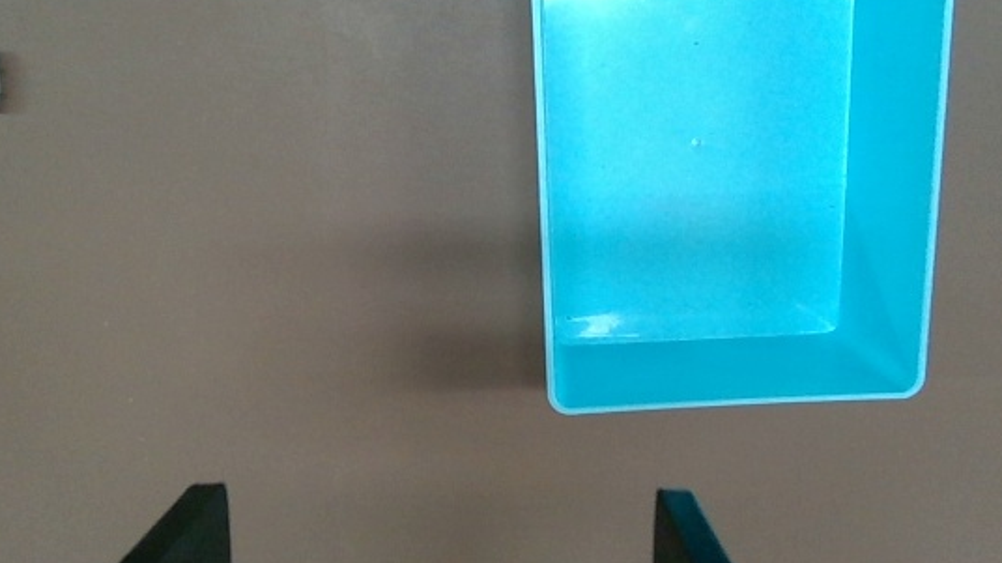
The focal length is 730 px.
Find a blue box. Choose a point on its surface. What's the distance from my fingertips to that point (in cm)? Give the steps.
Where the fingertips would meet: pixel (448, 507), depth ≈ 16.4 cm
Blue box: pixel (743, 27), depth ≈ 50.9 cm
Forward = object depth - fingertip depth = 50.9 - 16.4 = 34.5 cm
Right of the fingertips ≈ 18.5 cm
Down from the fingertips ≈ -21.3 cm
Distance = √(forward² + right² + down²) = √(34.5² + 18.5² + (-21.3)²) = 44.6 cm
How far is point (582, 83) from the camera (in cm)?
51.9
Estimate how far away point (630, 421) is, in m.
0.569
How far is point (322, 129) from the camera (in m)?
0.528
